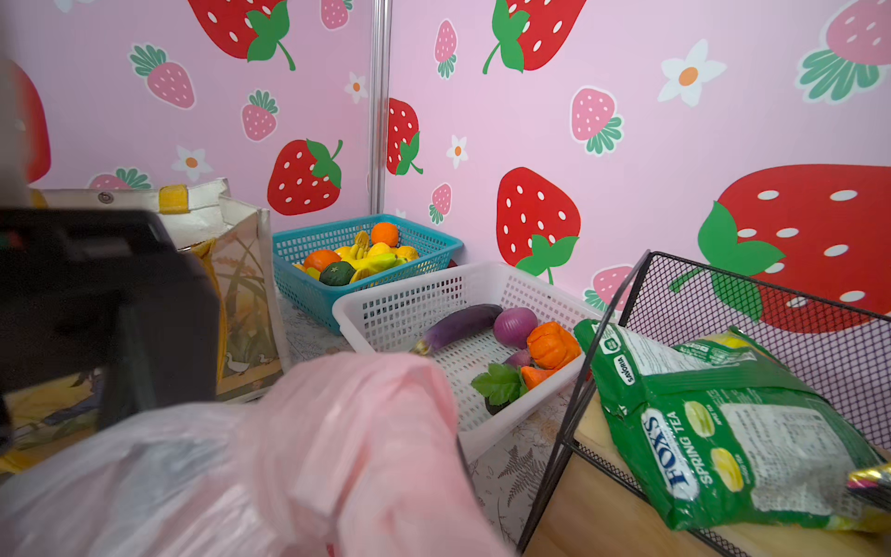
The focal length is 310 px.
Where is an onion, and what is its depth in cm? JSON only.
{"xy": [515, 323], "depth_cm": 50.5}
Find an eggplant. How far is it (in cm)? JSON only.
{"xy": [471, 320], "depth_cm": 53.5}
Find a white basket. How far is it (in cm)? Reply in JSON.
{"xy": [385, 316], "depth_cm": 47.4}
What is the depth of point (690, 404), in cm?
17.6
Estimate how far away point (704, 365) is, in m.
0.208
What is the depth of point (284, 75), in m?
0.667
